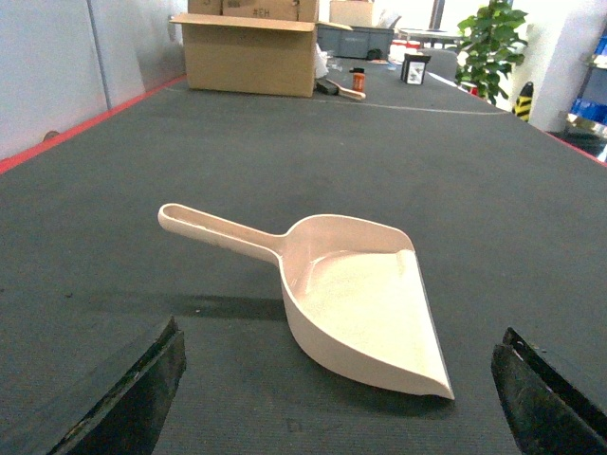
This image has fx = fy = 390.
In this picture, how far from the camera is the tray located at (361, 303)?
42.4 centimetres
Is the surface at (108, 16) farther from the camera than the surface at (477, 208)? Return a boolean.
true
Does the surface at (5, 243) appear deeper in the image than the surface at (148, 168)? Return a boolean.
false
